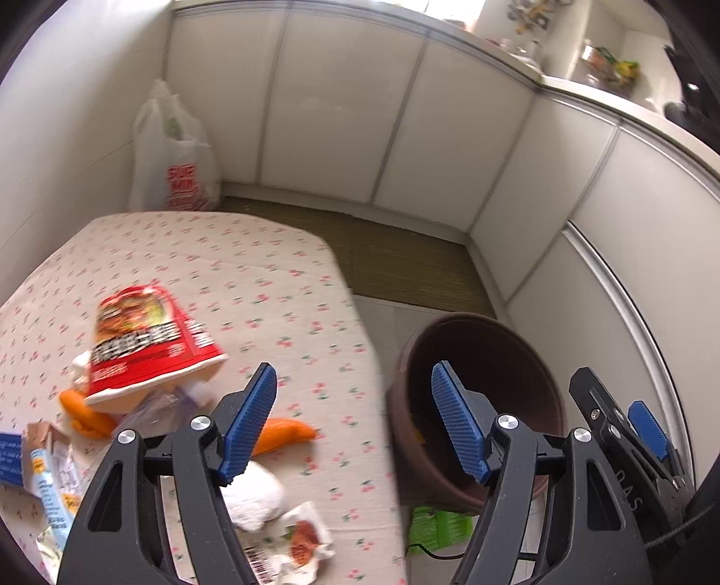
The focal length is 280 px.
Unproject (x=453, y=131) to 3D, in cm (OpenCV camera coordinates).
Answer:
(31.0, -52.2, 71.4)

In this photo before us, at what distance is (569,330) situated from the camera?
1.574ft

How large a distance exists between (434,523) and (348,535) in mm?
333

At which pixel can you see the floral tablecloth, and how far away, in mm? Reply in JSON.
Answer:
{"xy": [225, 278], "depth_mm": 327}

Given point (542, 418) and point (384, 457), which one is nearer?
point (384, 457)

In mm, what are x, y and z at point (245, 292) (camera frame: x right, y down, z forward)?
(-133, -7, 322)

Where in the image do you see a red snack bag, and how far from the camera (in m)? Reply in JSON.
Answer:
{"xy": [144, 347], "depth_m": 0.168}

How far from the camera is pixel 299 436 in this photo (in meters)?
0.210

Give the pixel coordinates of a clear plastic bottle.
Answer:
[162,405]

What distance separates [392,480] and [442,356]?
0.663ft

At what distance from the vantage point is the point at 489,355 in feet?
1.233

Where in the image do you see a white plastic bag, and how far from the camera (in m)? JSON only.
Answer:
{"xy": [173, 157], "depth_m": 0.572}

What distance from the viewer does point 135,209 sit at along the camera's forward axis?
0.606m

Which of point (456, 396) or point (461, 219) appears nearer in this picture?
point (456, 396)

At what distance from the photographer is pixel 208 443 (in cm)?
6.5

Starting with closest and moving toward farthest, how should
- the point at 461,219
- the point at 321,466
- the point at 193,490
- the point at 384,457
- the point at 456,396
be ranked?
1. the point at 193,490
2. the point at 456,396
3. the point at 321,466
4. the point at 384,457
5. the point at 461,219

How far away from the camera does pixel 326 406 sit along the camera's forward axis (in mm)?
254

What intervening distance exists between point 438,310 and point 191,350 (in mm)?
691

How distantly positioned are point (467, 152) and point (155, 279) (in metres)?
0.902

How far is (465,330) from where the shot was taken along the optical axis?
358mm

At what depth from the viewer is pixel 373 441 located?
0.786 feet
